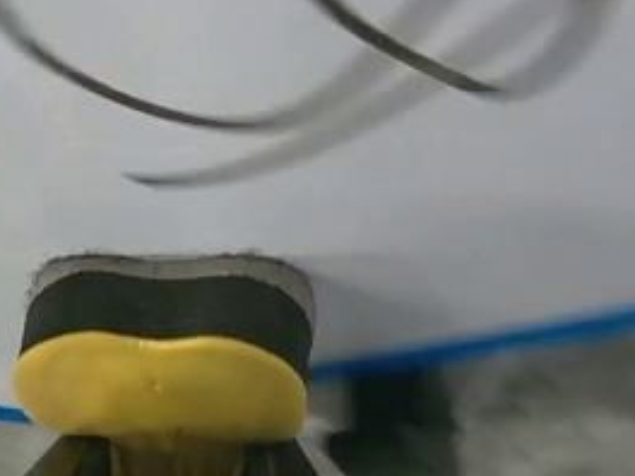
camera range to the soft yellow eraser seen at (162, 383): 113 mm
the spot at (171, 352) camera depth: 110 mm
d(the soft yellow eraser seen at (162, 383), the spot at (171, 352)): 6 mm
range the spot at (265, 448) to the spot at (559, 193): 49 mm
